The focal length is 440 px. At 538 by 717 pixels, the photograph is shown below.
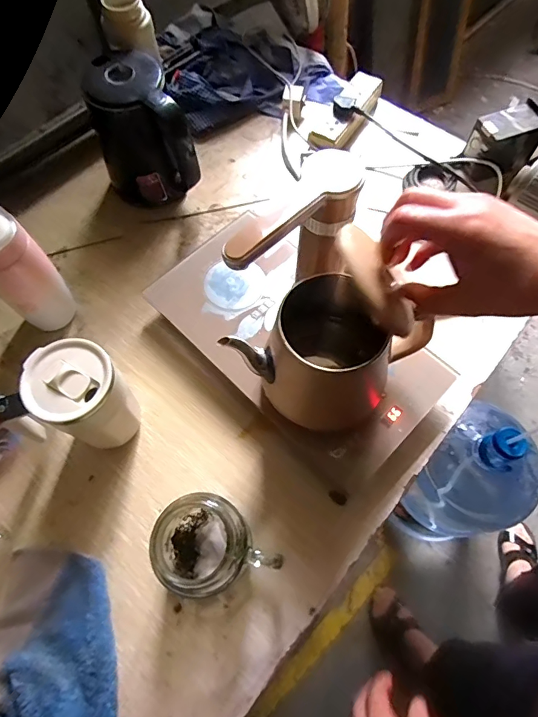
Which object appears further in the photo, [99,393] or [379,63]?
[379,63]

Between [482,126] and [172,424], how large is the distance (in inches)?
24.10

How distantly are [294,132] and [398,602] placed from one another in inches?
41.28

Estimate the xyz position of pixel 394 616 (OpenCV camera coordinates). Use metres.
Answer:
(0.297, 0.611, 1.042)

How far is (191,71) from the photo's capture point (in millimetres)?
739

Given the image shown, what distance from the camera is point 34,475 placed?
531mm

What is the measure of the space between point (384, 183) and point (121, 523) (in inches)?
24.54

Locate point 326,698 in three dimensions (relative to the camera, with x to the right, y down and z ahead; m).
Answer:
(0.136, 0.800, 1.037)

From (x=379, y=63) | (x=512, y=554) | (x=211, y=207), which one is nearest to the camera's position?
(x=211, y=207)

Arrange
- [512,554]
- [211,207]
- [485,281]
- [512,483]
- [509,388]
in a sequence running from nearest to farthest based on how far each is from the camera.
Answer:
[485,281] → [211,207] → [512,483] → [512,554] → [509,388]

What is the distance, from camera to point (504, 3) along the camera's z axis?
1.74 m

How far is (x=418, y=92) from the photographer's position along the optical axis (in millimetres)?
1822

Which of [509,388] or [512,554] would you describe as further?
[509,388]

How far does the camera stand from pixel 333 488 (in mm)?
519

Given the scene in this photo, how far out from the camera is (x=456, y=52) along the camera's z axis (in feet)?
6.01

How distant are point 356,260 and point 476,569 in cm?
105.5

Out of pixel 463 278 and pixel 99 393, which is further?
pixel 99 393

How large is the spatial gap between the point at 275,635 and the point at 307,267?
1.307 feet

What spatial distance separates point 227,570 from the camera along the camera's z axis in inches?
14.88

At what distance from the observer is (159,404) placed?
0.56 meters

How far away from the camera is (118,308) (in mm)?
620

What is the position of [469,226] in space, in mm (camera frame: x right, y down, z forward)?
(126, -83, 276)

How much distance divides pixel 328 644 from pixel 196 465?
80.8cm
